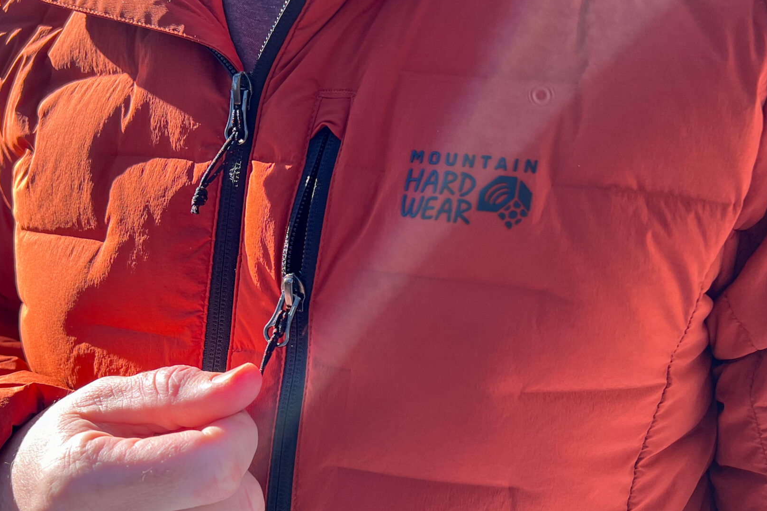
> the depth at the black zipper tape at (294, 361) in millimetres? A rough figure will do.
301 mm
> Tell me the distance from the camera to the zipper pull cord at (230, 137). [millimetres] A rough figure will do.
305 mm
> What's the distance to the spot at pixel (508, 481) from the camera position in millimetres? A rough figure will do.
296 mm
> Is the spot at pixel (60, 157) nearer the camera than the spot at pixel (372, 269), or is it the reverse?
The spot at pixel (372, 269)
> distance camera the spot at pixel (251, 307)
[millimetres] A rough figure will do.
312 mm
